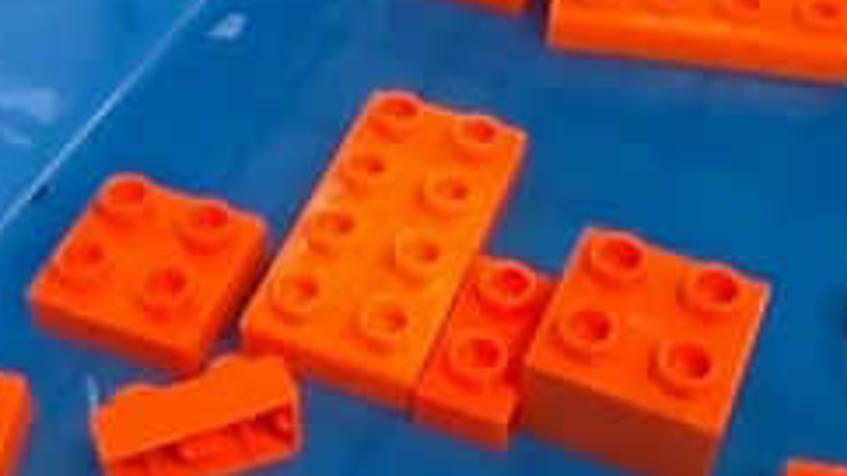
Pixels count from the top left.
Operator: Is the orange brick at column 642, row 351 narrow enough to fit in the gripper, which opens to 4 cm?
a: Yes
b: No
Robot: a
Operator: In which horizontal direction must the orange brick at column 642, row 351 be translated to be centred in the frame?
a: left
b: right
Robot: a
